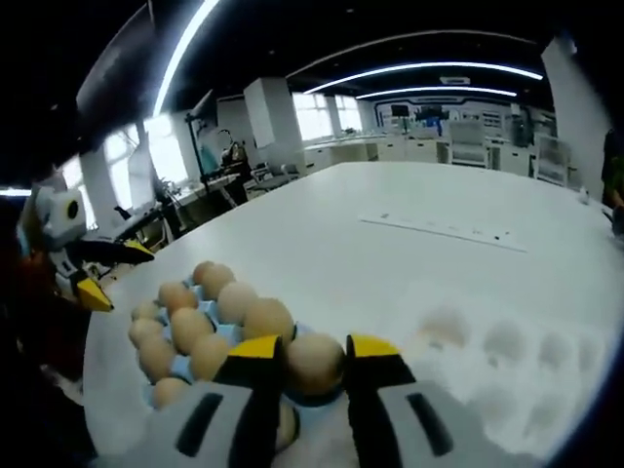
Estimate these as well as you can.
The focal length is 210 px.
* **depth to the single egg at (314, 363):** 9 centimetres
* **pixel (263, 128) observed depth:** 373 centimetres
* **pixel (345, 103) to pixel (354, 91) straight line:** 61 centimetres
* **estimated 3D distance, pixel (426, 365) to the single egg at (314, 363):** 9 centimetres
